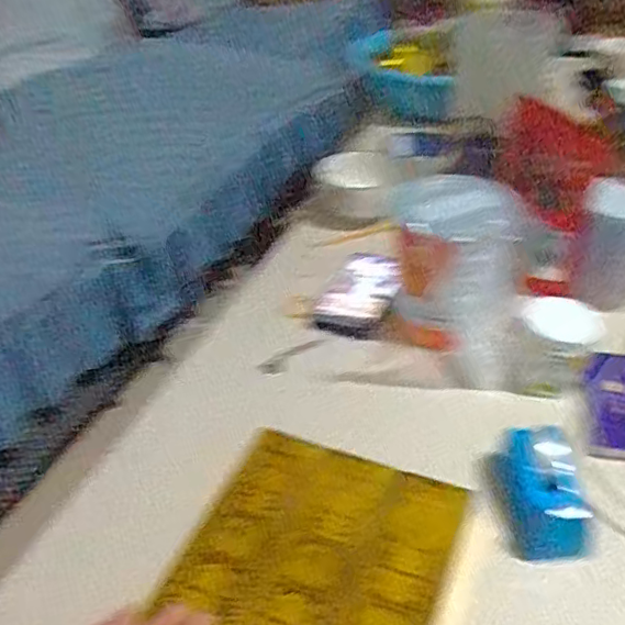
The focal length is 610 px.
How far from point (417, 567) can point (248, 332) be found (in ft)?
1.200

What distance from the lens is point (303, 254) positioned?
883 mm

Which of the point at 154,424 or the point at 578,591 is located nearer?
the point at 578,591

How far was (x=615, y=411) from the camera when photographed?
0.591 meters

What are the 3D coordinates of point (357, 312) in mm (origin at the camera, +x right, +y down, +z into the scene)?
(57, 1, 751)

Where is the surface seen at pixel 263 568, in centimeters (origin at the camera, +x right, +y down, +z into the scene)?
(-3.8, 19.9, 46.4)

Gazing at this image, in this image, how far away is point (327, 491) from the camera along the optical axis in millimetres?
516

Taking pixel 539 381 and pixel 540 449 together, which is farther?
pixel 539 381

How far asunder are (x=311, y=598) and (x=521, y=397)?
31.7 centimetres

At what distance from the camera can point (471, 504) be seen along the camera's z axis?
49.5 cm

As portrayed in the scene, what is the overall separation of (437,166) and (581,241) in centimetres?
29.7

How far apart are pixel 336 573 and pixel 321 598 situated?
0.022m

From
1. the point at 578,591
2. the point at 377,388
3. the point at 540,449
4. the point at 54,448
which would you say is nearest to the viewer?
the point at 578,591

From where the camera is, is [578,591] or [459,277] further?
[459,277]

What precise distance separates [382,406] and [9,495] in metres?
0.374

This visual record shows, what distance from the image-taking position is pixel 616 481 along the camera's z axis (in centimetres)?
52.5

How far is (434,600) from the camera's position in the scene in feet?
1.425

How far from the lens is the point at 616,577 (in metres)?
0.458

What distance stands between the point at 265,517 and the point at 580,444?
1.071 ft

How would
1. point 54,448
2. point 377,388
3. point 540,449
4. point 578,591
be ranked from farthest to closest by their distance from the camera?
point 377,388, point 54,448, point 540,449, point 578,591

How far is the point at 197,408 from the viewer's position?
65.2 centimetres

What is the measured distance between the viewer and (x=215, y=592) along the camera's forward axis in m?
0.450

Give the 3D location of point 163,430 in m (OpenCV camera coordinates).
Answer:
(-0.153, 0.123, 0.641)
